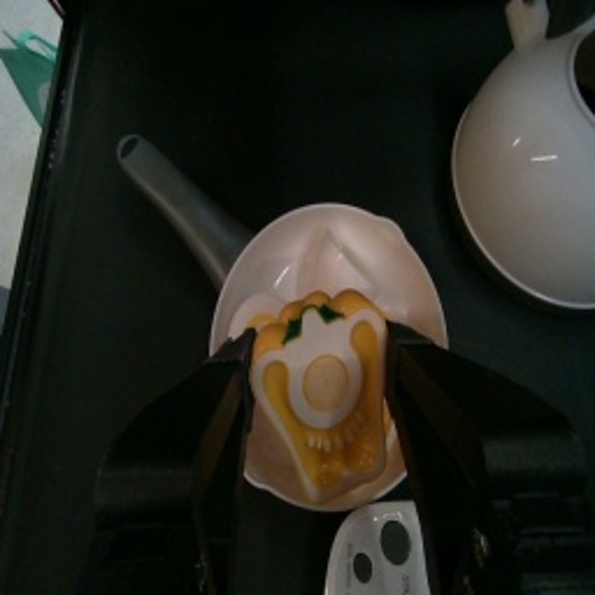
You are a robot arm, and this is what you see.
**Let me know the depth of the point at (570, 333). [meters] Roughly is fine. Leave out the unit.**
0.23

**Check: the point at (572, 326) nearer than 0.09 m to camera? (yes/no)**
No

